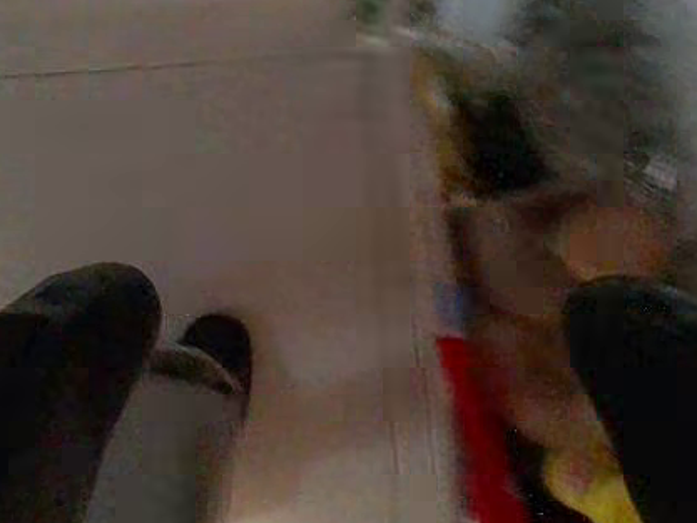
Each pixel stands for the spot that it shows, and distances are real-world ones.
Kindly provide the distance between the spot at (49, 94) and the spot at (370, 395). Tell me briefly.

Just about 39.7 cm.

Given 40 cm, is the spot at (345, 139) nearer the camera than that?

no

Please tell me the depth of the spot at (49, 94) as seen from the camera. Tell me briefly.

58.1 cm from the camera.

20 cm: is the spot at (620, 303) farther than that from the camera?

no

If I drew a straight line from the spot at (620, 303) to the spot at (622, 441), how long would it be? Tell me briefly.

Roughly 1.8 cm in a straight line.

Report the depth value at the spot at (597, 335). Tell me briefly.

About 9.4 cm from the camera.

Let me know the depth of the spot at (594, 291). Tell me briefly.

Estimated at 9.9 cm.

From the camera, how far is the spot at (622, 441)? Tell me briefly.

Approximately 8.7 cm.

